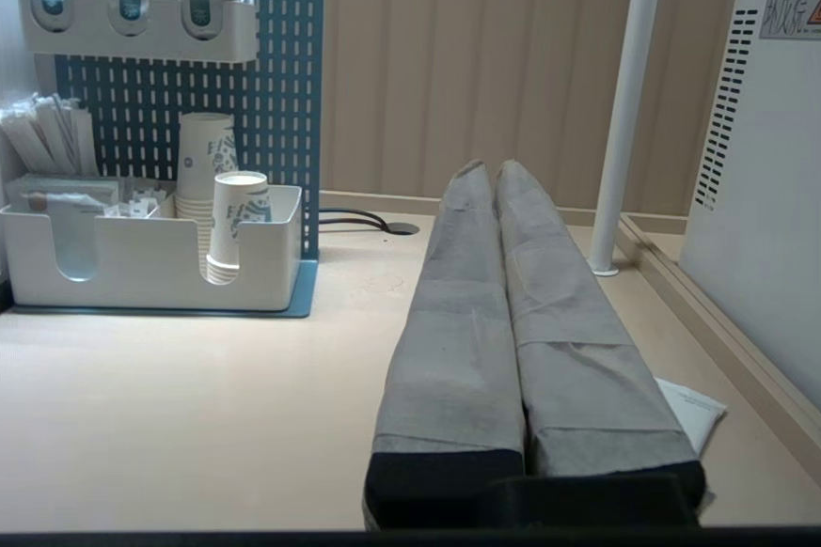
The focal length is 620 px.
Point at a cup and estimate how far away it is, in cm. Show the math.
Location: (240, 186)
Endpoints: (213, 216), (269, 220)
Size in pixels = √((269 - 213)² + (220 - 216)²) = 56 px
Actual size ≈ 5.5 cm
Depth = focal length · actual size / size in pixels = 620 · 5.5 / 56 = 60.9 cm
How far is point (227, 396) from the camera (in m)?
0.512
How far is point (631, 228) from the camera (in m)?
0.961
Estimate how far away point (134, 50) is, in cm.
59.6
